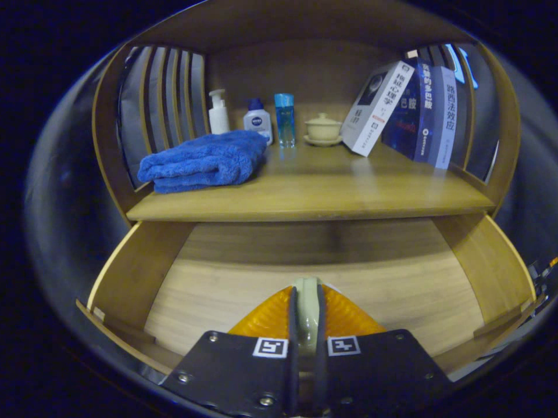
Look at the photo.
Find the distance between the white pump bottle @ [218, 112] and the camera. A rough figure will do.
Maybe 367 mm.
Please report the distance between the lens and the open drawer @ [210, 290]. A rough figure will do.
Looks like 231 mm.
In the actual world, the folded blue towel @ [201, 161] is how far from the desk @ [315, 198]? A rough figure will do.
Close to 143 mm.
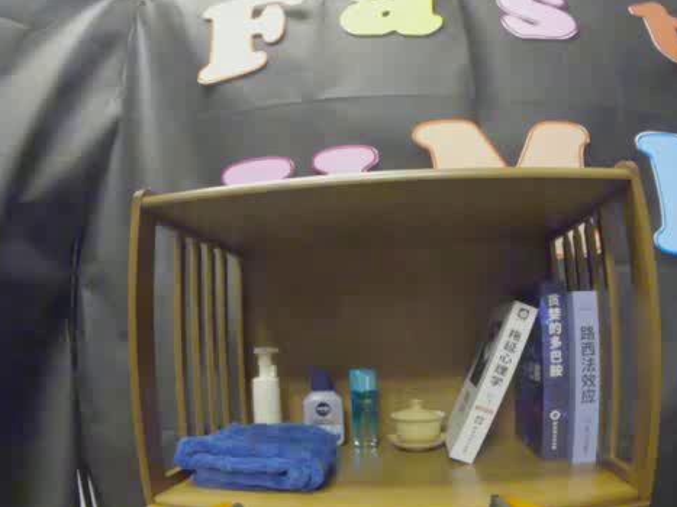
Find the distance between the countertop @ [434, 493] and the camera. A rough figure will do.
Maybe 445 mm.
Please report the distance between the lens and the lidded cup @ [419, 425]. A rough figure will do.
Looks like 625 mm.
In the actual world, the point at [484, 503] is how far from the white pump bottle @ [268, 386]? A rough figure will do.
Close to 411 mm.
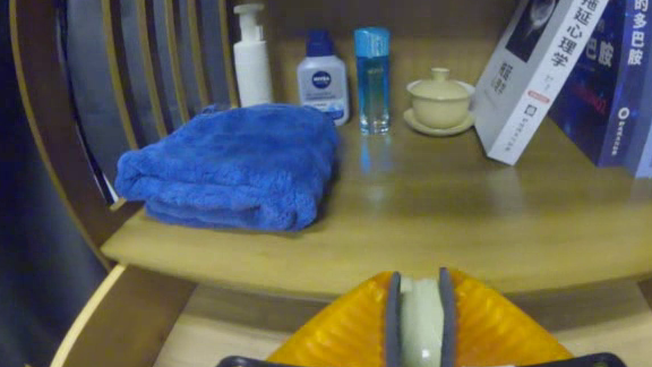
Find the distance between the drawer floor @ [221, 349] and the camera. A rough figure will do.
Maybe 318 mm.
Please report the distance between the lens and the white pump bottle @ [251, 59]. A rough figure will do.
Looks like 432 mm.
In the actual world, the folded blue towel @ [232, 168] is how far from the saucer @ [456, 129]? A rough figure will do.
Close to 254 mm.
